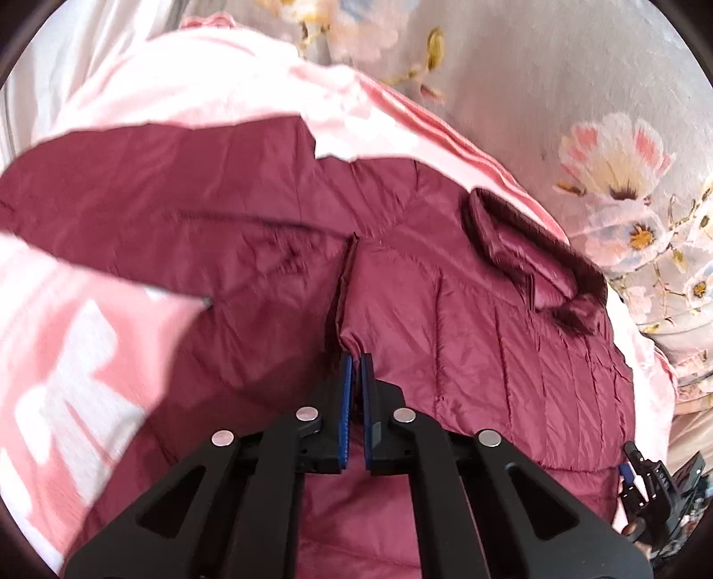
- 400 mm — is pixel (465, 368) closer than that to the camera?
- Yes
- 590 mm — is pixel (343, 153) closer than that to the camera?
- Yes
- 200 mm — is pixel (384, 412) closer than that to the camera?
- Yes
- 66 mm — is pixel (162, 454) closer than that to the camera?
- No
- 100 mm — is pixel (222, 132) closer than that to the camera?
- No
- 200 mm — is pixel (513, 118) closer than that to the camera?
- No
